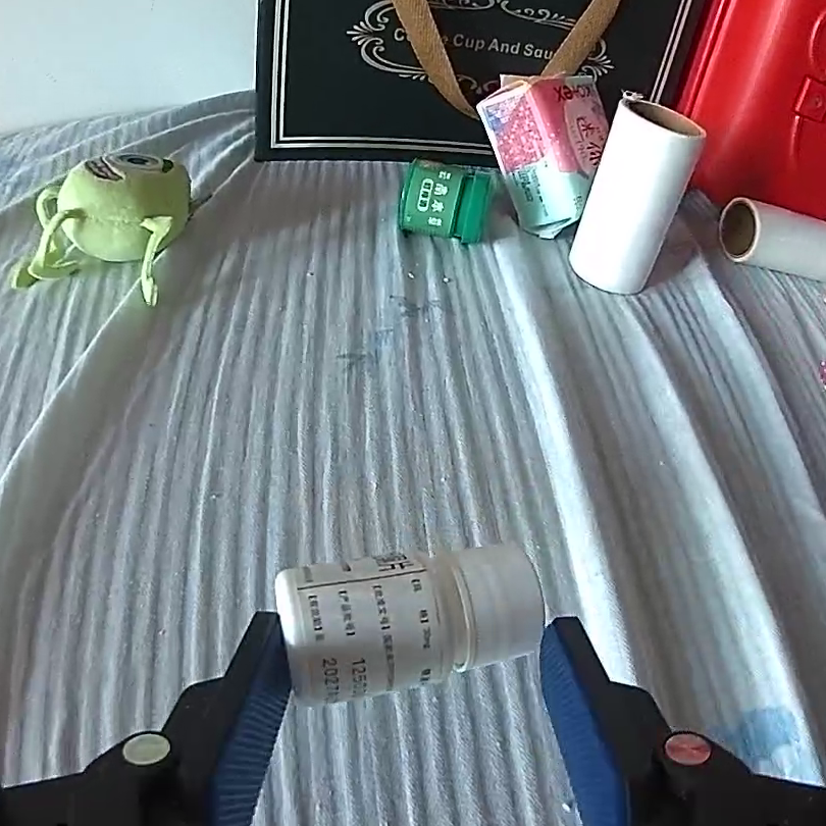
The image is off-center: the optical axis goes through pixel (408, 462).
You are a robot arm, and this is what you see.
### With the camera at the origin and axes x right, y down, z forward, what are the coordinates of the green plush in inches?
(-5.2, -4.6, 9.5)

### What is the 3D position of the green jar relative to the camera, given as x, y, z in inches with axes x right, y down, z forward?
(0.7, -5.3, 11.7)

### What are the coordinates, in inches, of the white pill bottle in a camera-centered frame with axes x right, y down, z forward?
(-0.1, 1.1, 4.4)

### Along the camera axes (x right, y down, z forward), how far is the upright white roll from the camera in each direction? Give signed values in inches.
(4.4, -5.1, 10.9)

### What is the position of the tissue pack expressed in the camera frame? Axes: x right, y down, z forward. Answer in inches.
(2.9, -6.8, 11.9)

